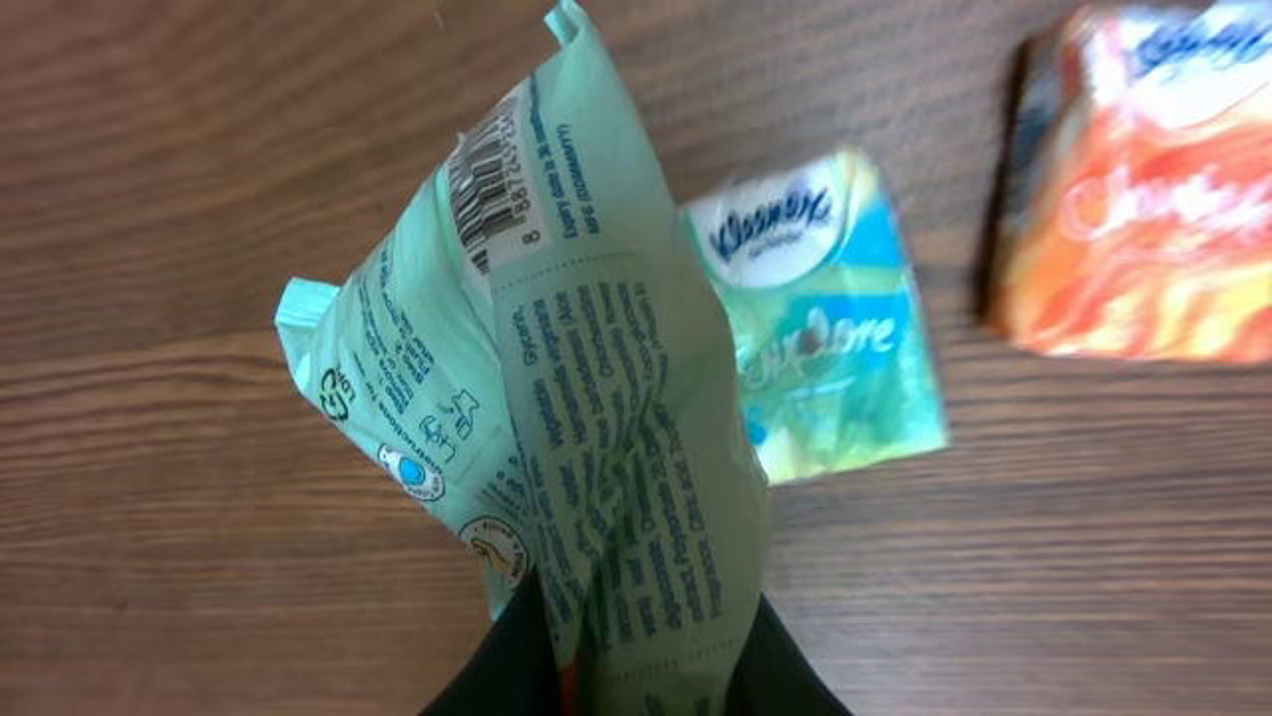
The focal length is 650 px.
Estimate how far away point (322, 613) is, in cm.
22.6
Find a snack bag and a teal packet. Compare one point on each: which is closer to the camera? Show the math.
Snack bag: at (797, 237), depth ~ 14.9 cm
Teal packet: at (509, 357), depth ~ 7.9 cm
Depths: 7.9 < 14.9
Closer to the camera: teal packet
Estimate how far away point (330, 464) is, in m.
0.214
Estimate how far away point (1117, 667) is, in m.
0.182
